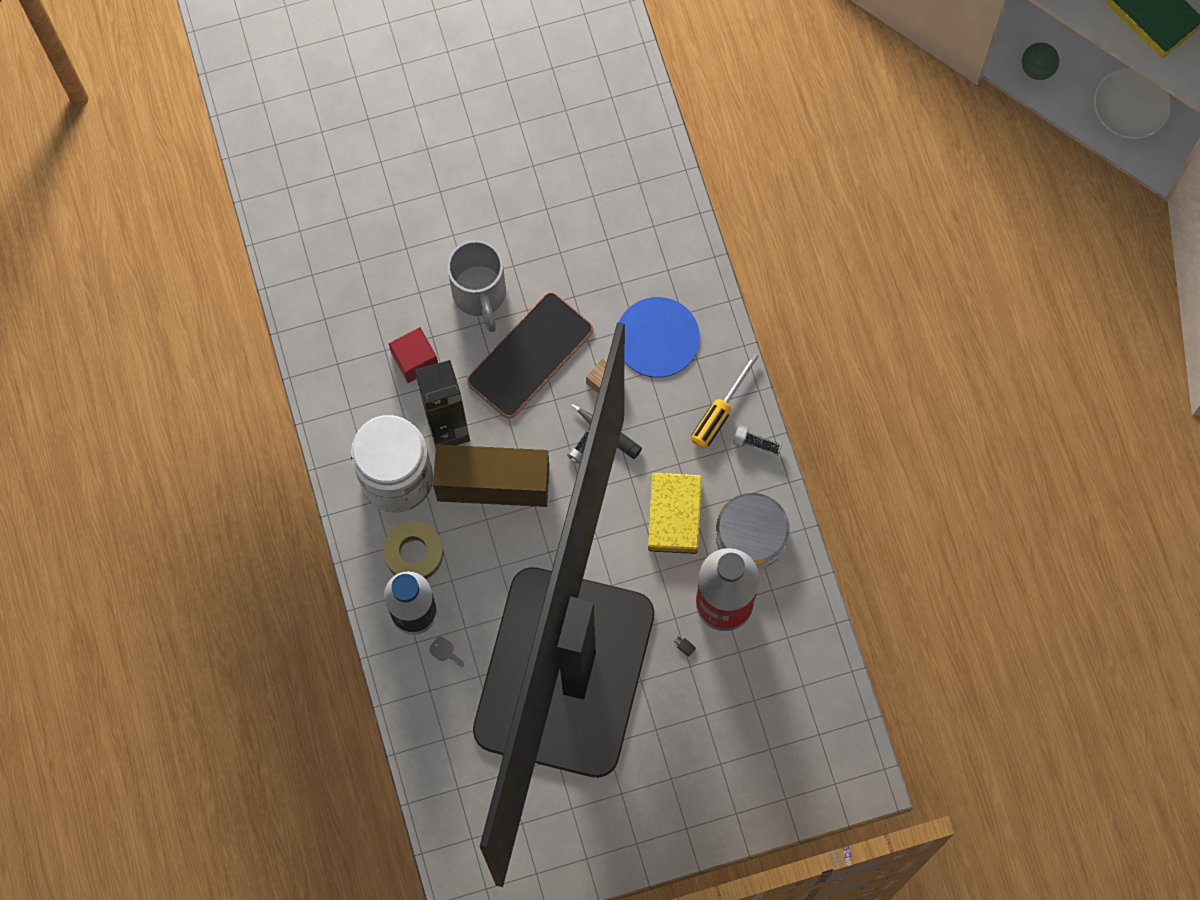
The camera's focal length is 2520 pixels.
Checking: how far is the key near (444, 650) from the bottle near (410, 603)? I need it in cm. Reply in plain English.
The 3D distance between the key near (444, 650) and the bottle near (410, 603) comes to 12 cm.

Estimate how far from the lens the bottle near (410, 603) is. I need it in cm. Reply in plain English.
The bottle near (410, 603) has a depth from the camera of 280 cm.

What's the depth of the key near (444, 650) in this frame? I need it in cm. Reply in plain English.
The scene depth at the key near (444, 650) is 290 cm.

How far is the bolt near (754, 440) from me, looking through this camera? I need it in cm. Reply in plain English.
From the viewpoint of this photo, the bolt near (754, 440) is 295 cm away.

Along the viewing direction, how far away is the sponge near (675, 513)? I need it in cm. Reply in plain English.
The sponge near (675, 513) sits 292 cm from the camera.

